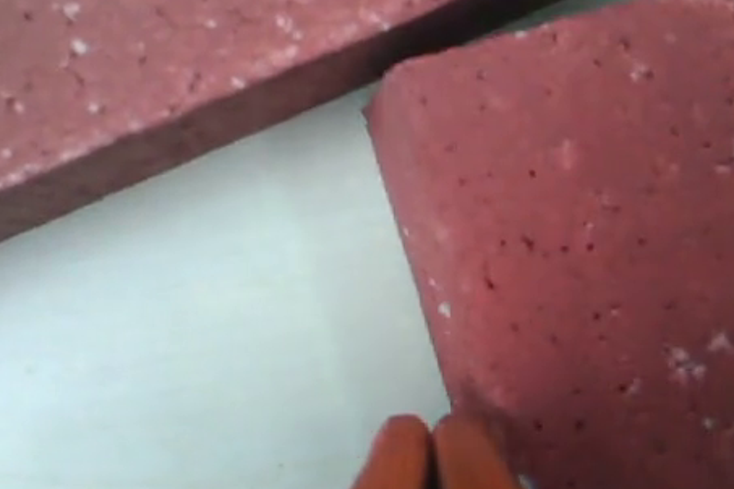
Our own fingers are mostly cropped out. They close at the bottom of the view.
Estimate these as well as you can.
what in-plane offset gets the end effector aligned with the loose brick at x=684, y=321 in the wrist cam view
Answer in centimeters. Roughly is fine. Just the number. Use signs: + is right and up.
[4, 2]
Estimate the camera's range to the loose brick at x=684, y=321. Answer in centimeters. Roughly is fine. Just the number.
12
